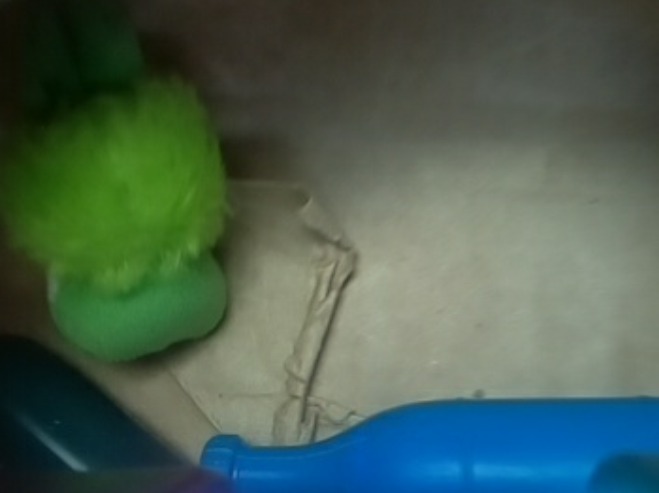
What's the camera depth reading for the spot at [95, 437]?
14.0 cm.
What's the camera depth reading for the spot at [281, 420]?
14.9 cm.
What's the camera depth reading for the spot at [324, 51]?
14.9 cm.
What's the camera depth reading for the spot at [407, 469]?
12.0 cm.
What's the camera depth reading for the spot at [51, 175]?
11.9 cm.
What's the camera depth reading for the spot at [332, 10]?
13.8 cm.
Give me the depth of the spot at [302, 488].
12.8 cm.
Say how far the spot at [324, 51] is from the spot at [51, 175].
6.7 cm.
